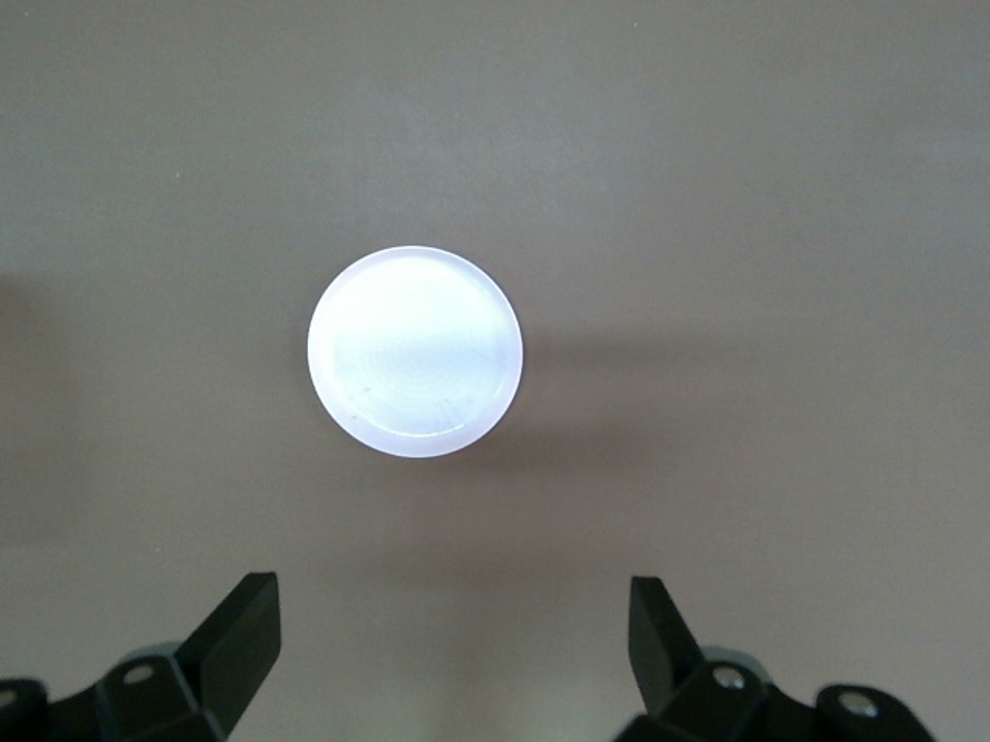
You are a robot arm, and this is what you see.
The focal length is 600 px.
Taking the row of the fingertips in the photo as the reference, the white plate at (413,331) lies above it.
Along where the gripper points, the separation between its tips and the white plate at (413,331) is 14.7 inches.
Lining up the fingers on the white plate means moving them 2.4 inches left and 2.1 inches up.
